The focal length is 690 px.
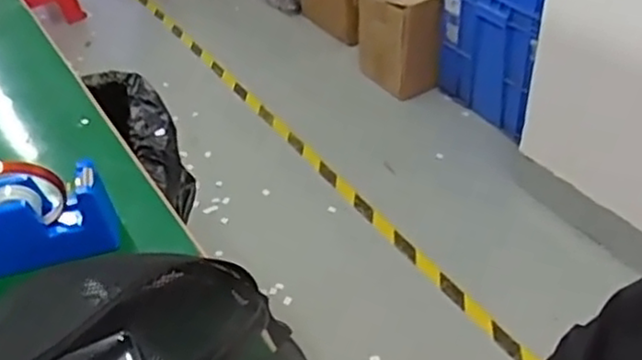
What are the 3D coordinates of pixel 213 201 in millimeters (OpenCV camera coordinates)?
(-275, 55, 1750)

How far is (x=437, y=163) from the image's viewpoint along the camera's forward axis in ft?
6.07

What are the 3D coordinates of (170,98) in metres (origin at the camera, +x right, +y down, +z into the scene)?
(-0.475, -0.257, 2.157)

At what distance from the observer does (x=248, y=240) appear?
1650 mm

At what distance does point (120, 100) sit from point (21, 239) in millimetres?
597

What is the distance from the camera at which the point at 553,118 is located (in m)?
1.55

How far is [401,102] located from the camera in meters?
2.08

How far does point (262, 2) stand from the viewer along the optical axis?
252.3 cm

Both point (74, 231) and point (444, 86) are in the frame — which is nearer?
point (74, 231)

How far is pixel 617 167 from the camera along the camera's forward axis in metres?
1.38

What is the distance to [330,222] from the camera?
169.3 cm

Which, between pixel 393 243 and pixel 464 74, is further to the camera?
pixel 464 74

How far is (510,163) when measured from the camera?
175.7 cm

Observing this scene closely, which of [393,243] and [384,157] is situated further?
[384,157]

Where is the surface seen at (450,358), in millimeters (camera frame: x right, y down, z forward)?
(250, 348, 1352)

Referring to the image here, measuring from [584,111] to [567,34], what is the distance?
15.2cm

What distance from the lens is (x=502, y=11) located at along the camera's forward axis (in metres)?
1.70

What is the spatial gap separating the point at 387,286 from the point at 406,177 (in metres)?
0.46

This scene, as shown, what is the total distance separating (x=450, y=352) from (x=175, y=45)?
1419 millimetres

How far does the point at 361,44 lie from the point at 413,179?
566 millimetres

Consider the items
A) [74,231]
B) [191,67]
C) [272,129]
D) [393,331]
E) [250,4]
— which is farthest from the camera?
[250,4]

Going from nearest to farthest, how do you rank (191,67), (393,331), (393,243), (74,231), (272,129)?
1. (74,231)
2. (393,331)
3. (393,243)
4. (272,129)
5. (191,67)

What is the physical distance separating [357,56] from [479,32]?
559 mm
